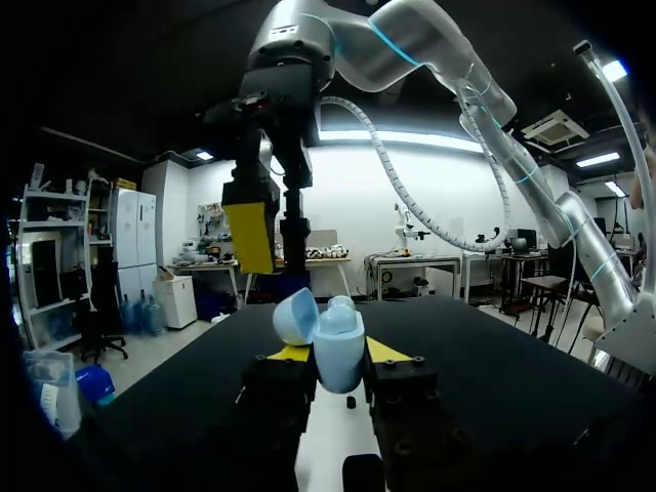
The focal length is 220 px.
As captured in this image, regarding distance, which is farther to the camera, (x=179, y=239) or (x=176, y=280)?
(x=179, y=239)

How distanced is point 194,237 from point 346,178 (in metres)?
2.726

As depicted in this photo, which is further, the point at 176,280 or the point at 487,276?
the point at 487,276

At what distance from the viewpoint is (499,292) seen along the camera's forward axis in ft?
9.842

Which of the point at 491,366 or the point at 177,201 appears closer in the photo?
the point at 491,366

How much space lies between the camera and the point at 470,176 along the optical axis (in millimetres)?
3069

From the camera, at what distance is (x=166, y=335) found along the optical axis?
1.750m

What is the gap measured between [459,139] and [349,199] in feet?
6.518

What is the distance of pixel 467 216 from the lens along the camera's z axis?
10.057ft

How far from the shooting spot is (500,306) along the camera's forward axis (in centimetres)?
234.1

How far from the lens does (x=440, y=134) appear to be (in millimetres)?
2594

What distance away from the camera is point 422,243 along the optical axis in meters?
2.923

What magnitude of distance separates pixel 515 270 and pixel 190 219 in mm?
5476

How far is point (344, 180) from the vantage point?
307.2cm

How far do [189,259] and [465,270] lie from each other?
4.112 meters

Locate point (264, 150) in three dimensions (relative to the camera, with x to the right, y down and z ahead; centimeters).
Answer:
(-4.4, -6.0, 10.4)

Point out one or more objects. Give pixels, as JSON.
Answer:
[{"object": "raised lid", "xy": [296, 316]}]

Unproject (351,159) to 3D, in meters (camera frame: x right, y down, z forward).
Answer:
(0.119, -1.515, 3.073)
